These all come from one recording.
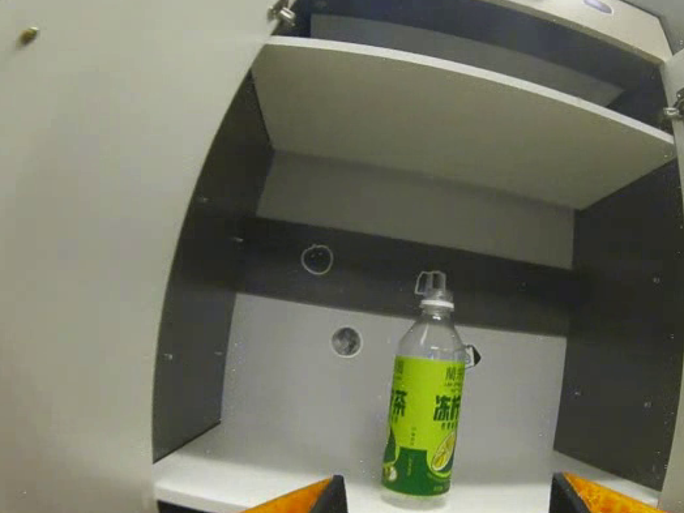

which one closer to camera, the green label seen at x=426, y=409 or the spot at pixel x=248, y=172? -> green label seen at x=426, y=409
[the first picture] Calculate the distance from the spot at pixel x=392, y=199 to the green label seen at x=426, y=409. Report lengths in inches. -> 13.9
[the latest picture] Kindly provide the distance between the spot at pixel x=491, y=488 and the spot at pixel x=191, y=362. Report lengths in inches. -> 13.1
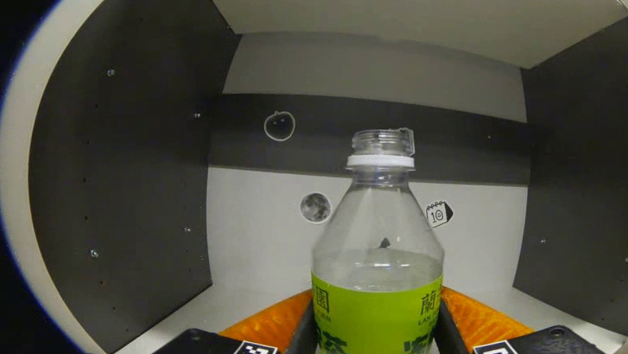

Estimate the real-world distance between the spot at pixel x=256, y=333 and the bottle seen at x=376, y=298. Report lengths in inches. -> 2.3
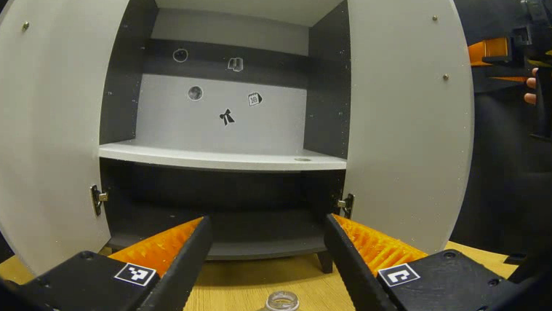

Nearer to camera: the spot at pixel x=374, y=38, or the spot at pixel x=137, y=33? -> spot at pixel x=374, y=38
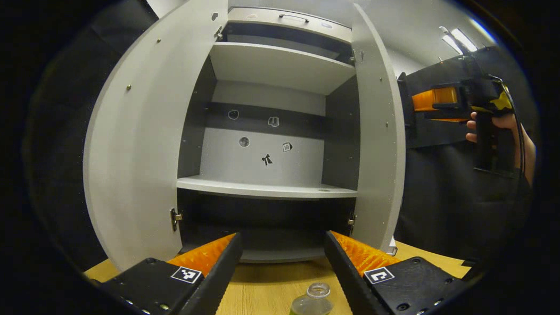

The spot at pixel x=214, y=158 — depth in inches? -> 24.0
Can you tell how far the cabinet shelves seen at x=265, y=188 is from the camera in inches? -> 15.9
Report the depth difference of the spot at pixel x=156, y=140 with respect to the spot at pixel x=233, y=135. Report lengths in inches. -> -15.5
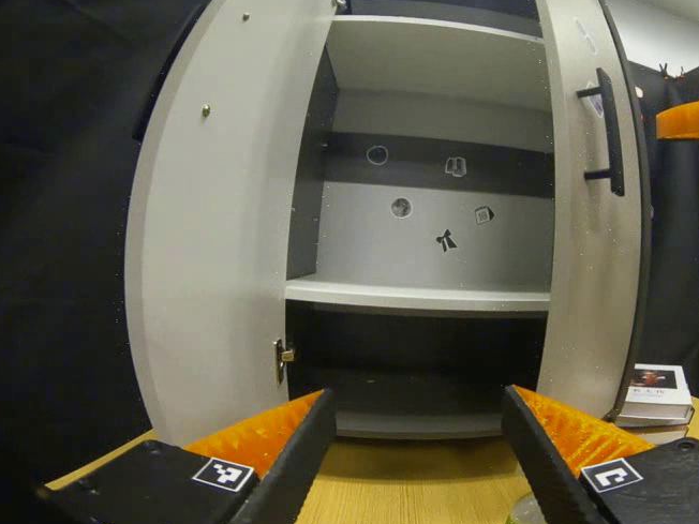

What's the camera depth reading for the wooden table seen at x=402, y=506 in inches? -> 14.2
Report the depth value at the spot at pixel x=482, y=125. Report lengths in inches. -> 24.0
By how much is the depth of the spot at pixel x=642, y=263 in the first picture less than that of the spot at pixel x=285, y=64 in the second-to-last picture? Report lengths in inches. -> 3.5
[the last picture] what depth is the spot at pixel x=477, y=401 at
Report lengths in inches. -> 18.9
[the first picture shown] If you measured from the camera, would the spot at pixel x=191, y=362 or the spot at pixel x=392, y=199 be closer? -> spot at pixel x=191, y=362
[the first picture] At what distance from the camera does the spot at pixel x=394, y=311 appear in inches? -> 21.3
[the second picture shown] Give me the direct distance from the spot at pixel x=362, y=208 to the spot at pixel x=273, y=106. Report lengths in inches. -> 10.0
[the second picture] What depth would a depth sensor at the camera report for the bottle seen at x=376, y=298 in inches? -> 3.5
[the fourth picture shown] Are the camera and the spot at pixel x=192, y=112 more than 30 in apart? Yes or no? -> no
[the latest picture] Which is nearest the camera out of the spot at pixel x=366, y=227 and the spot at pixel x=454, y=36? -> spot at pixel x=454, y=36
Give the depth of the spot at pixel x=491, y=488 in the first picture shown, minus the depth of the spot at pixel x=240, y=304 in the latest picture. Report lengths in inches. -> 2.5
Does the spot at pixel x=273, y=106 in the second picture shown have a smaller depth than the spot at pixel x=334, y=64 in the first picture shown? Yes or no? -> yes
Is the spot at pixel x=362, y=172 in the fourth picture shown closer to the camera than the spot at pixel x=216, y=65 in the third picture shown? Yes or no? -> yes
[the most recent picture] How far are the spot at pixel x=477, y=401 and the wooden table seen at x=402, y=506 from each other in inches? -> 9.0
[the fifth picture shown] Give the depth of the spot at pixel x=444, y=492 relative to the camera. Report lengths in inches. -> 15.3
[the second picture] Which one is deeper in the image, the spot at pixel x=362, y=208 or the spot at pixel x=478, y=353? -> spot at pixel x=362, y=208
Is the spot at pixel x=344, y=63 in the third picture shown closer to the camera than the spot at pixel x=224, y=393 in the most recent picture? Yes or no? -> no
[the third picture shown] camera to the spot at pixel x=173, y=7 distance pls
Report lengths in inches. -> 19.1
